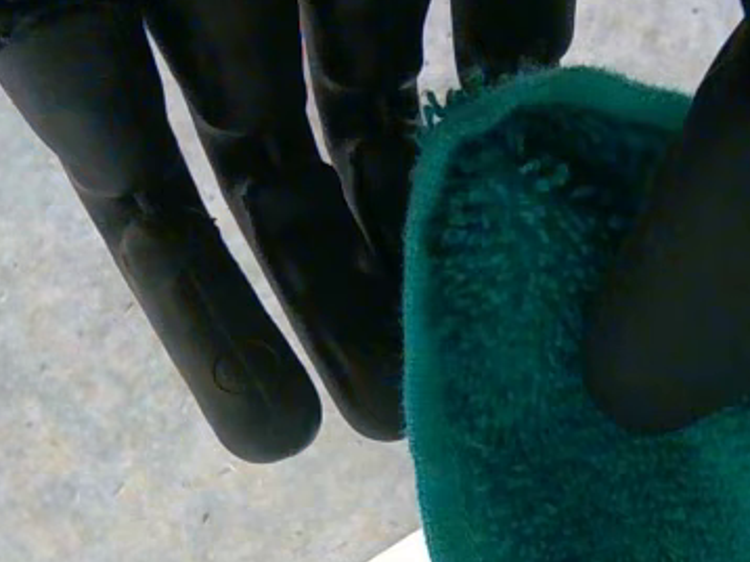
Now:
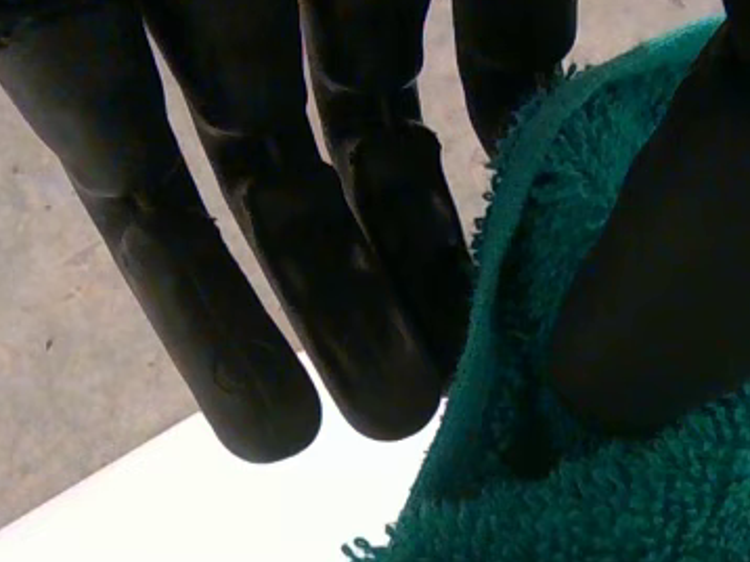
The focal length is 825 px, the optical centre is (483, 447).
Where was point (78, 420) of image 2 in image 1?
out of view
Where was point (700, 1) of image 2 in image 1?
out of view
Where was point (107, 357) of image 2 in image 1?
[259, 528]
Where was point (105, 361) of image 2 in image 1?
[257, 532]
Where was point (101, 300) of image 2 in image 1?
[255, 474]
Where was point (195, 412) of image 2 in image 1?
out of view
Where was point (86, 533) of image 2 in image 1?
out of view
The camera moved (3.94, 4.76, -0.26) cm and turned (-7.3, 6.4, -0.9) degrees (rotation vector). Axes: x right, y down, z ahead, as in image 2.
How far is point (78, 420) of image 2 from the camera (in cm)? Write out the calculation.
Same point in image 1: out of view, so can't triangulate
Depth by eye ≈ 62.6 cm
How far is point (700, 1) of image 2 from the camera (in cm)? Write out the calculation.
Same point in image 1: out of view, so can't triangulate
Depth by eye ≈ 76.4 cm
